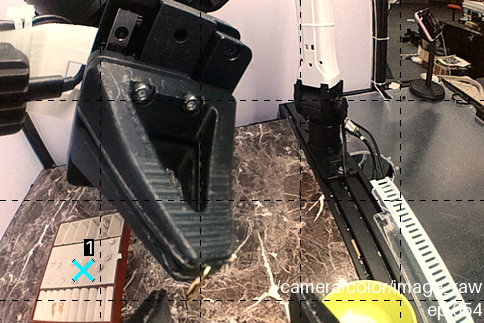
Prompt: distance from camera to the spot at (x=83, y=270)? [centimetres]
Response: 36.3

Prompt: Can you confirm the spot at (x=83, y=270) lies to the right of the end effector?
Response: No

